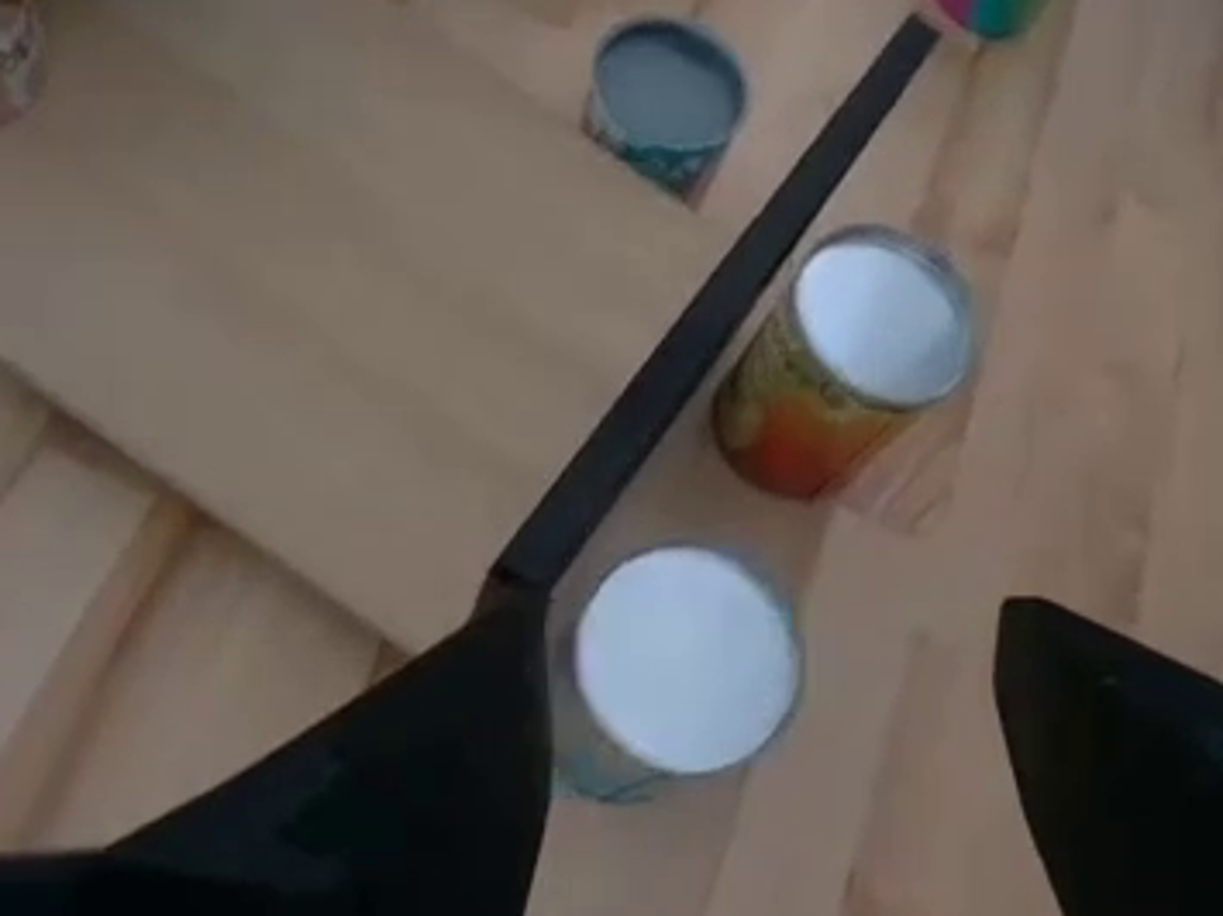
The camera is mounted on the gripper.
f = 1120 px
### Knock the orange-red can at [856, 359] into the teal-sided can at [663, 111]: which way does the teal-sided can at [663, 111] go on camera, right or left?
Left.

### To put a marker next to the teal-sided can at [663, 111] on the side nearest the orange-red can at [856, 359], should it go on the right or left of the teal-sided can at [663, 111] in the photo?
Right.

